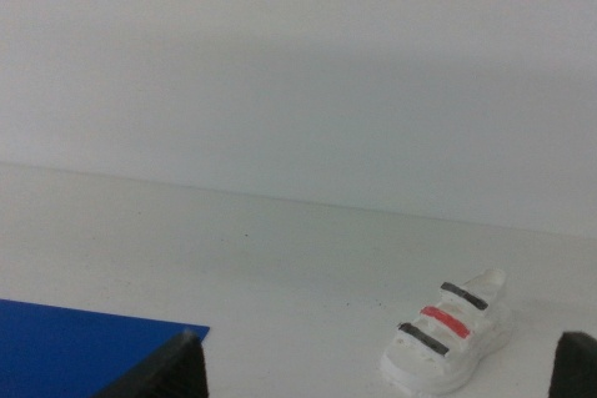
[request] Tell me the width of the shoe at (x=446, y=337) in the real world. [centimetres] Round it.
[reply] Around 5 centimetres across.
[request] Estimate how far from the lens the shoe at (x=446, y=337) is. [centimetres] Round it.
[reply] Roughly 37 centimetres.
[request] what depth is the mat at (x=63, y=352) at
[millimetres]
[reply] The mat at (x=63, y=352) sits about 392 millimetres away.
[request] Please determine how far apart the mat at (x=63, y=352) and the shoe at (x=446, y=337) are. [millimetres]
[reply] The distance is about 263 millimetres.
